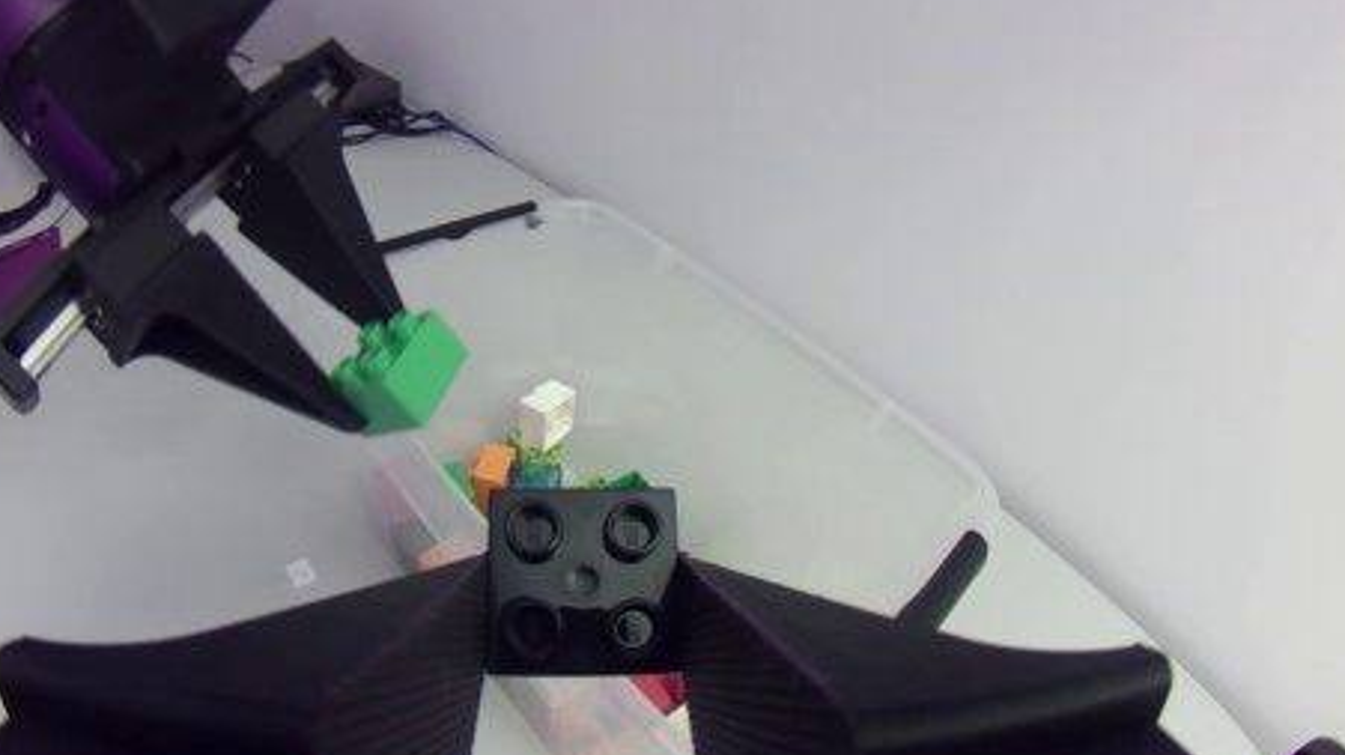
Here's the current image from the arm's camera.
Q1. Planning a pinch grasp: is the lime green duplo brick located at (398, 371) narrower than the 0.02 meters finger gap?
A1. Nope

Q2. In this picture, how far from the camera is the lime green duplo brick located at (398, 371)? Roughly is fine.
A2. 0.19 meters

